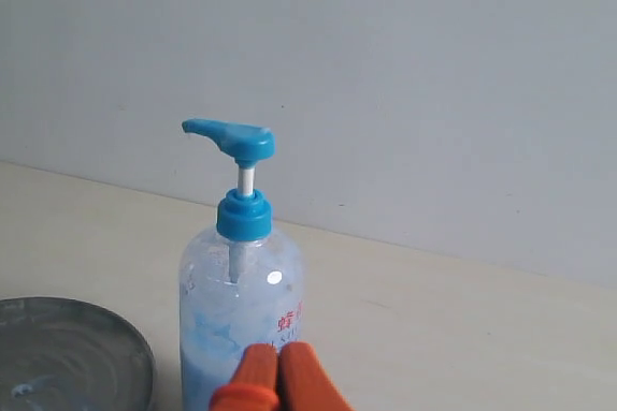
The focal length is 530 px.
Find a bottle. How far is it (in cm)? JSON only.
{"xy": [241, 267], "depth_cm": 33.5}
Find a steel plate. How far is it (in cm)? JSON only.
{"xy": [42, 381], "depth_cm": 47.8}
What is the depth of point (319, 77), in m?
0.629
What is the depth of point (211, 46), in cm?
65.2
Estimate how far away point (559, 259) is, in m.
0.652
